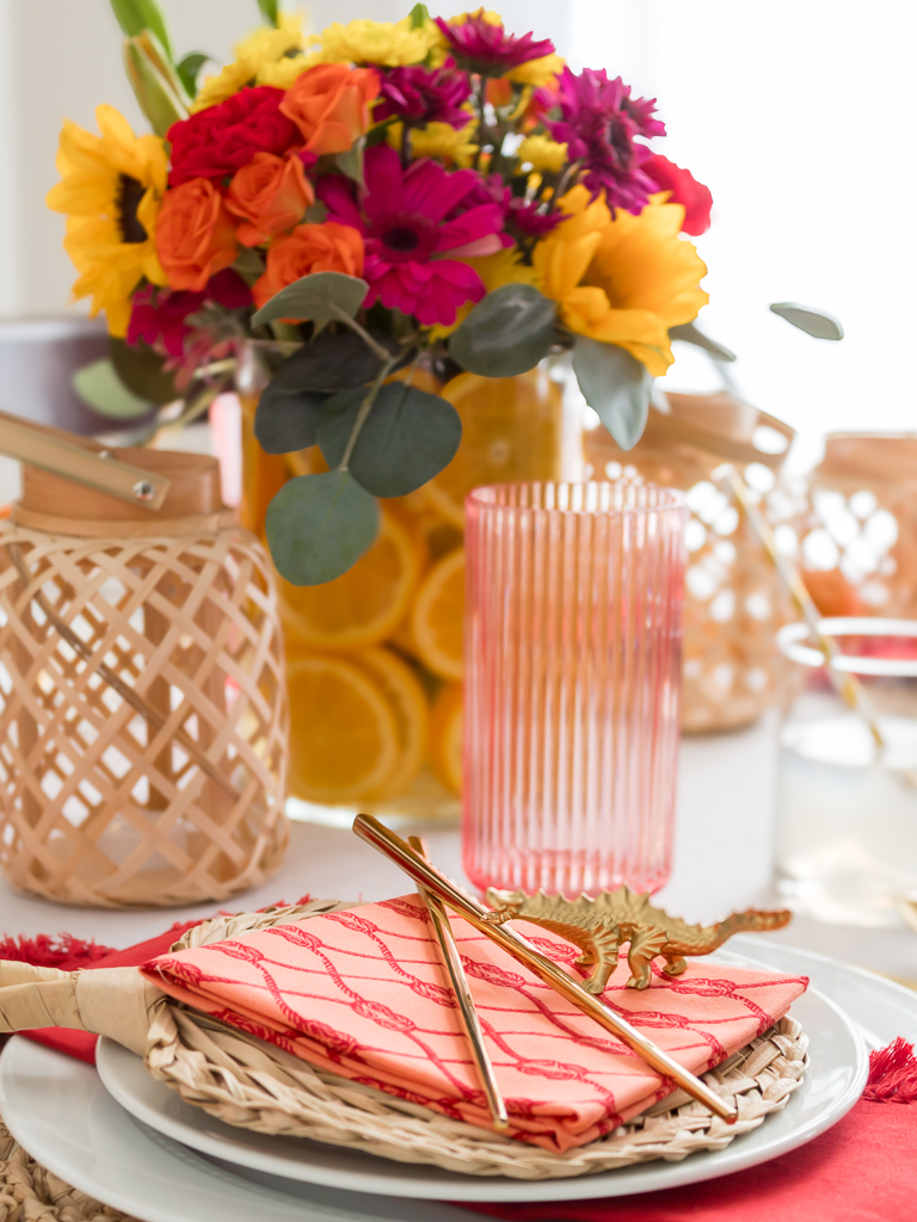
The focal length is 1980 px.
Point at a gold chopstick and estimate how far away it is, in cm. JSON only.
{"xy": [533, 962], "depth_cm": 58.2}
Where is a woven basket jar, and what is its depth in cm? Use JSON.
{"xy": [719, 548], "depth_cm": 101.6}
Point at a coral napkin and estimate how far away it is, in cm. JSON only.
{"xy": [417, 1028], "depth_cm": 54.7}
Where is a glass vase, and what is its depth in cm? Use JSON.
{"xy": [402, 611], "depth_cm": 83.2}
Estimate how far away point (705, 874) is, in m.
0.839
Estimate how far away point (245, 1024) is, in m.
0.541
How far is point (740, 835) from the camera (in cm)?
89.1
